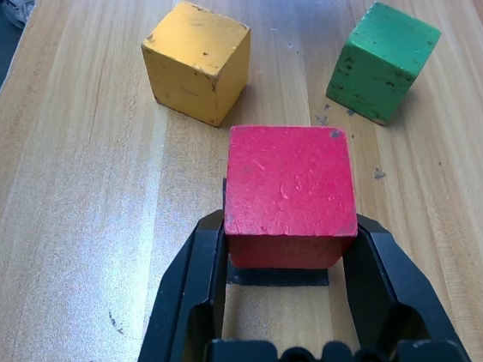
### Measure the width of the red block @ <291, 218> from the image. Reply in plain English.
I'd put it at 40 mm.

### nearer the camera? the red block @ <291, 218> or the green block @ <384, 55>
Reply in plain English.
the red block

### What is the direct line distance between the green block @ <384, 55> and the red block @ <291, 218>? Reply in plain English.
Roughly 113 mm.

